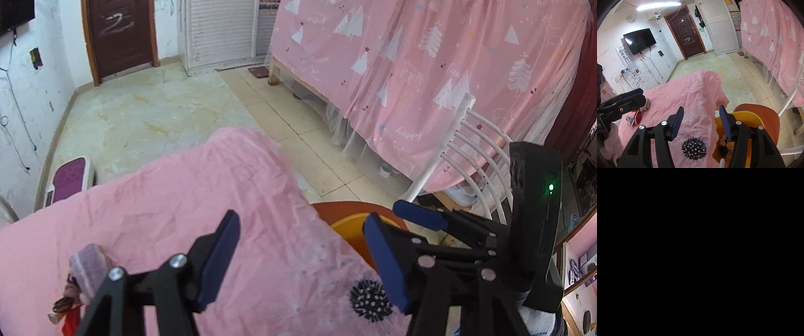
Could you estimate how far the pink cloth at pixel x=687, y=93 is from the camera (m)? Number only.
0.25
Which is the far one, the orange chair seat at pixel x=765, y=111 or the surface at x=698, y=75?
orange chair seat at pixel x=765, y=111
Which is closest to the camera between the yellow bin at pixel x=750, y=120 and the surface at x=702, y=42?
yellow bin at pixel x=750, y=120
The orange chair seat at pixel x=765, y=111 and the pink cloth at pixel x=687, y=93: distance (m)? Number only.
0.51
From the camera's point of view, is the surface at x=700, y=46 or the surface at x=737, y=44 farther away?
surface at x=700, y=46
